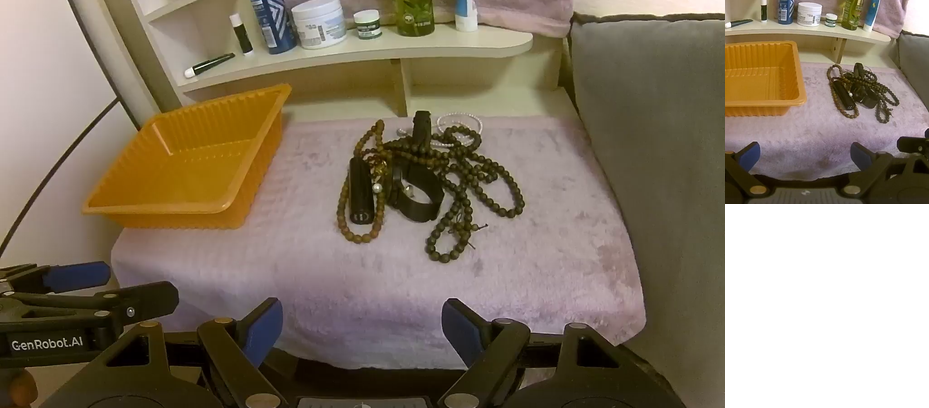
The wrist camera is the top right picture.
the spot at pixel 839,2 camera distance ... 0.404 meters
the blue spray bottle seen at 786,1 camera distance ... 0.334 meters
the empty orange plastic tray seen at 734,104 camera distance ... 0.226 meters
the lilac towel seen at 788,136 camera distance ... 0.272 meters
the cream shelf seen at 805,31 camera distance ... 0.378 meters
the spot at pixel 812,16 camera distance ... 0.371 meters
